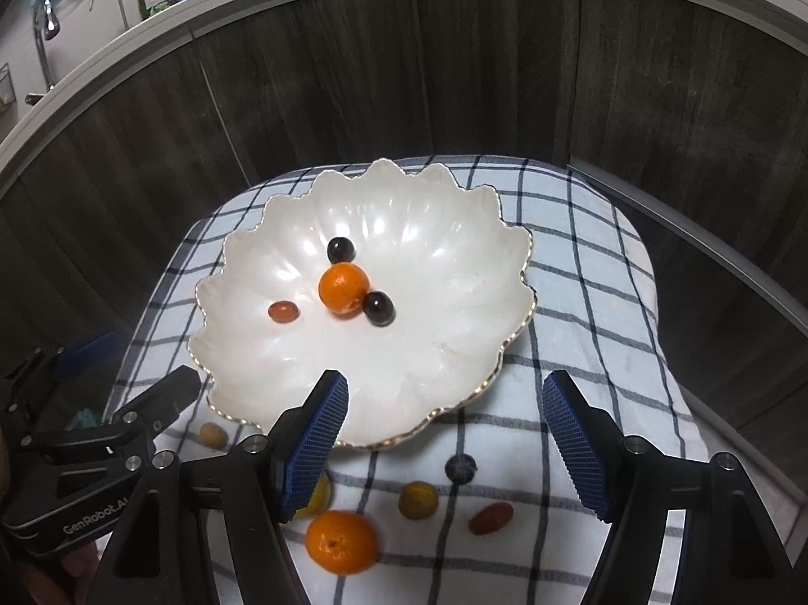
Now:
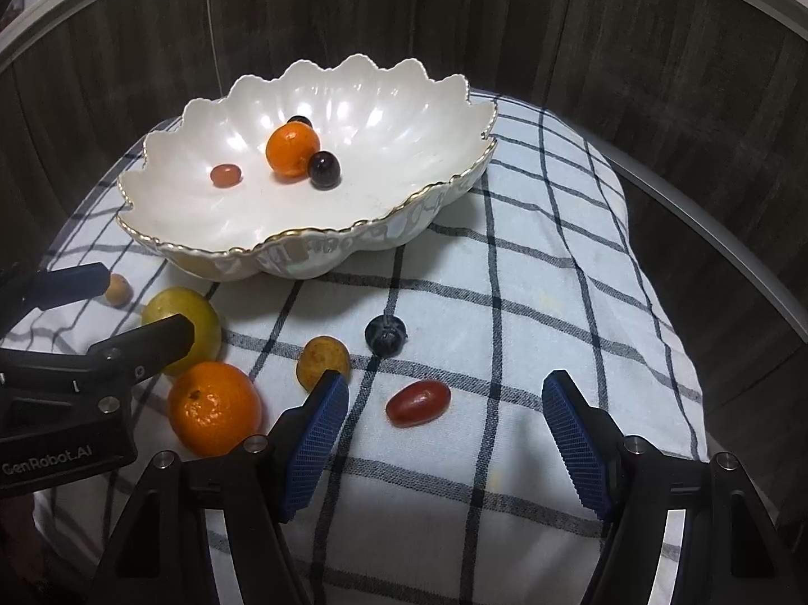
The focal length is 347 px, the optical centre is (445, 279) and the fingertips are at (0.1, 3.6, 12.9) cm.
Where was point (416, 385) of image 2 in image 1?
[488, 507]
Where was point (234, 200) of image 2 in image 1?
[299, 340]
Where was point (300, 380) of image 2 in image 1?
[403, 514]
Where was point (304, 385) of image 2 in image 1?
[407, 517]
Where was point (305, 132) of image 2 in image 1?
[353, 274]
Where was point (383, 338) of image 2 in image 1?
[460, 476]
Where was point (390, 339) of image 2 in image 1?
[465, 476]
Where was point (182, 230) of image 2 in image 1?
[259, 384]
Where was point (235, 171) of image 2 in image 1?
[292, 308]
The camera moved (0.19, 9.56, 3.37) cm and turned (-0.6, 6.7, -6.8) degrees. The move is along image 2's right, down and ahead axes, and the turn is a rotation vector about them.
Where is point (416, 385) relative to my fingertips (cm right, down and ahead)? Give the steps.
In image 1: (488, 507)
Lens distortion: too large to triangulate
Estimated depth ≈ 15.0 cm
Right of the camera ≈ -1.3 cm
Down from the camera ≈ 4.8 cm
From the fingertips = (right, down, depth) - fingertips = (-1.3, 4.8, 15.0) - (0.1, 3.6, 12.9) = (-1.4, 1.2, 2.1) cm
Between the fingers? no
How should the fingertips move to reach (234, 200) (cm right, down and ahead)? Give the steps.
In image 1: (299, 340)
Lens distortion: too large to triangulate
Estimated depth ≈ 23.5 cm
Right of the camera ≈ -16.8 cm
Down from the camera ≈ -6.4 cm
From the fingertips = (right, down, depth) - fingertips = (-16.8, -6.4, 23.5) - (0.1, 3.6, 12.9) = (-16.9, -10.0, 10.6) cm
Between the fingers? no
